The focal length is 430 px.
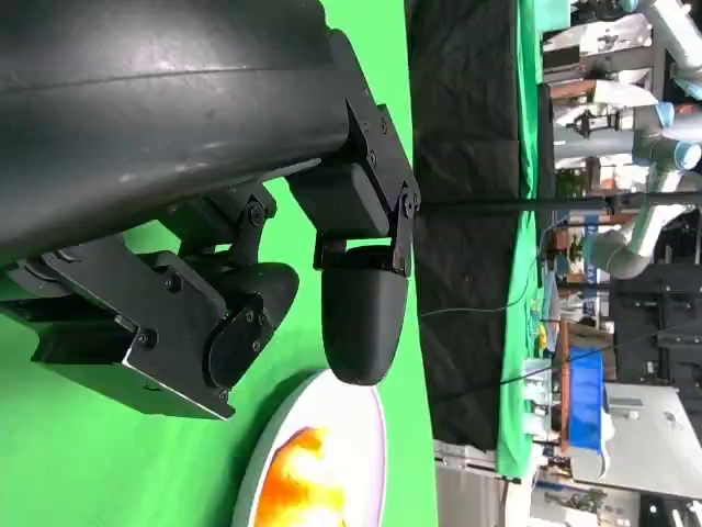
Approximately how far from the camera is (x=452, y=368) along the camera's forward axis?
3.384 feet

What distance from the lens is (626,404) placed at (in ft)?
4.771

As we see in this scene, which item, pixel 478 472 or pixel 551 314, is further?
pixel 551 314

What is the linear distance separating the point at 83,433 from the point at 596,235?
1.746 metres

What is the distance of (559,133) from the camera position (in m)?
1.527

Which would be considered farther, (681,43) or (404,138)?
(681,43)

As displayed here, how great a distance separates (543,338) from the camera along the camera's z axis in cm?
127.2

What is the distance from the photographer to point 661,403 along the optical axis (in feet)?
4.868

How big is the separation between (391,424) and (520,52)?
2.461 ft

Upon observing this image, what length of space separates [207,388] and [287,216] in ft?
0.619

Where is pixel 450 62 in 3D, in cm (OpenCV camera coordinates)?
(18.7, -40.9, 86.3)

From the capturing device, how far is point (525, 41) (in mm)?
901

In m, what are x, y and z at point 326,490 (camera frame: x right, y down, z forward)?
(-0.019, 0.143, 0.271)

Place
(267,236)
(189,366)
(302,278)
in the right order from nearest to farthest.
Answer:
(189,366)
(267,236)
(302,278)

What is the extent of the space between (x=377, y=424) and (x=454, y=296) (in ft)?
2.127

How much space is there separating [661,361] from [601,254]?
0.991 m

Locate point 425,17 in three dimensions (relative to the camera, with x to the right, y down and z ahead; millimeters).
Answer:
(137, -502, 864)

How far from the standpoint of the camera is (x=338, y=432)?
1.123 ft

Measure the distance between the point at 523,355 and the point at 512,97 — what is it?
558mm

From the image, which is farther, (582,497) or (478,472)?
(582,497)

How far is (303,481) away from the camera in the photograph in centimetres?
25.7

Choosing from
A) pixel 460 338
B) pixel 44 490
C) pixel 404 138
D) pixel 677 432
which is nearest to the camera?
pixel 44 490

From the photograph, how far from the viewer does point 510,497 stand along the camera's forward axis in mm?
1109
